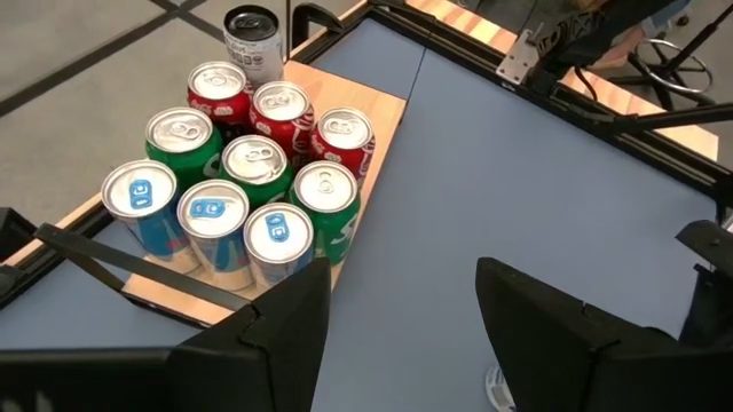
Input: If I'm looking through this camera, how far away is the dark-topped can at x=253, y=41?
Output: It's 36.0 cm away.
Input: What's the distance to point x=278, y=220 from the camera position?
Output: Around 28.7 cm.
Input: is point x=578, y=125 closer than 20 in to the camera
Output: No
